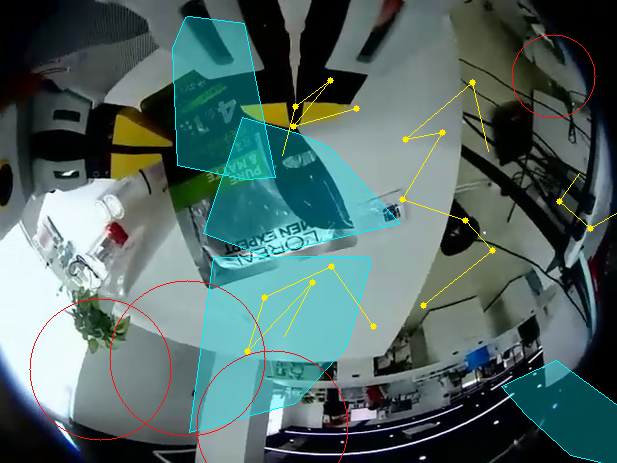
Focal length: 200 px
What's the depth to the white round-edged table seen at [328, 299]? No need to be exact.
approximately 40 cm

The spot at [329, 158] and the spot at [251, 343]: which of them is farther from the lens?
the spot at [251, 343]

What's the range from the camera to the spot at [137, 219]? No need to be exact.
approximately 15 cm

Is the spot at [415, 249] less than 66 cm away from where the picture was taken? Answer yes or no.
yes

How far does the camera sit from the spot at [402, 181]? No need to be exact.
approximately 23 cm

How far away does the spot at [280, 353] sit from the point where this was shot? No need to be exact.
approximately 75 cm

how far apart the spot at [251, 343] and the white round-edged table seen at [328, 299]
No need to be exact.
approximately 49 cm

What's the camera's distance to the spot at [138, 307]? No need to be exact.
approximately 67 cm

